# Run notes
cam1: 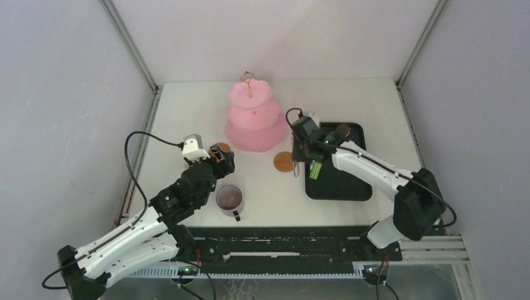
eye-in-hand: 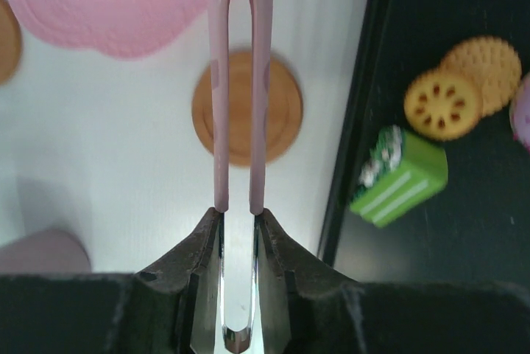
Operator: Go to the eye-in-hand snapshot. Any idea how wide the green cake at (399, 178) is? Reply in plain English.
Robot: About 4.6 cm, judging by the image.
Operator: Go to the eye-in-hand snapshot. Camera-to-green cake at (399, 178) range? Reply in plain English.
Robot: Looks like 20.3 cm.
